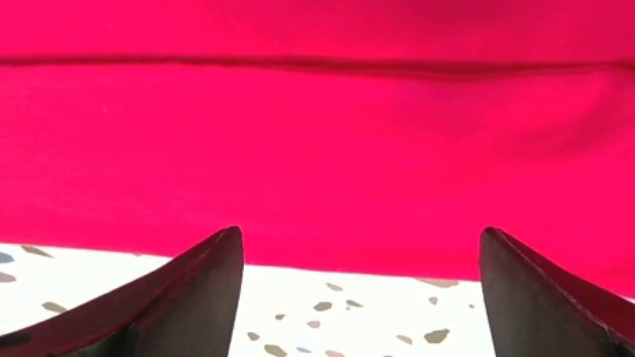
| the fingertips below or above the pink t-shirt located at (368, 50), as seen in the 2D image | below |
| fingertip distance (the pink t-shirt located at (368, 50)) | 0.066 m |
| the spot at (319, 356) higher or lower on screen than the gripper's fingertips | lower |
